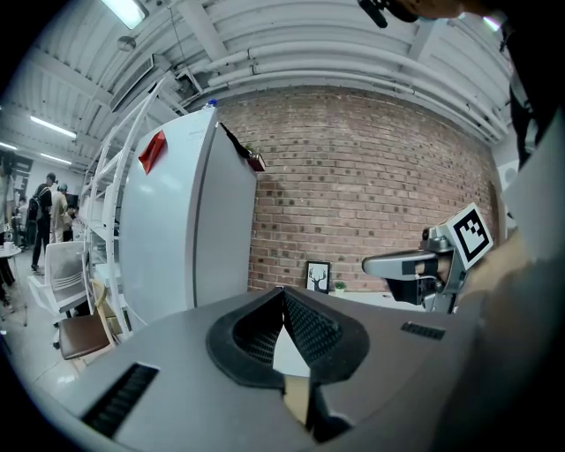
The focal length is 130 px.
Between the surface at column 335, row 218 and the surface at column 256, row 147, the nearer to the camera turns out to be the surface at column 335, row 218.
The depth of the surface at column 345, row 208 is 83.1 centimetres.
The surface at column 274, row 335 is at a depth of 8.7 centimetres.
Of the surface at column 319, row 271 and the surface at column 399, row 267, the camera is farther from the surface at column 319, row 271.
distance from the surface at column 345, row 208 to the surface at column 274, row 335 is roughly 88.2 centimetres
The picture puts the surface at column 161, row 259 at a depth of 32.8 centimetres.
